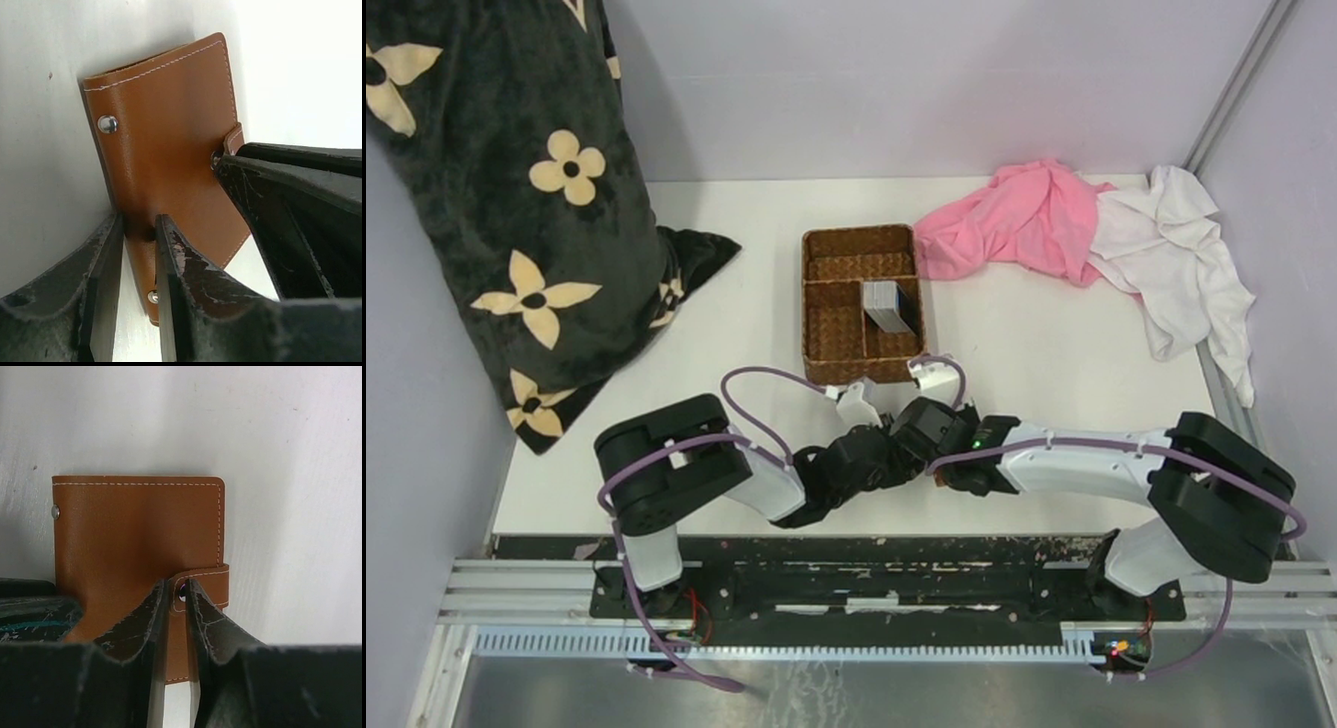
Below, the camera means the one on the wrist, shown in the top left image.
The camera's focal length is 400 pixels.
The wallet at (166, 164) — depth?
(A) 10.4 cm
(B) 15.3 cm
(B)
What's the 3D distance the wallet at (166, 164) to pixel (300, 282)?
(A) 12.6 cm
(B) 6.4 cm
(B)
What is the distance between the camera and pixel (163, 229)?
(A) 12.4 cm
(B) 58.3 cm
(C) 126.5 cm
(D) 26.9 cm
(A)
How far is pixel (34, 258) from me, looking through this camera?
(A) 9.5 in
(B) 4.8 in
(B)
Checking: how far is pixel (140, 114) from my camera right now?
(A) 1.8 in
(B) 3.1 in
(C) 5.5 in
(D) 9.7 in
(C)
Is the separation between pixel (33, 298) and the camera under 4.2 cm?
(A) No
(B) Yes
(A)
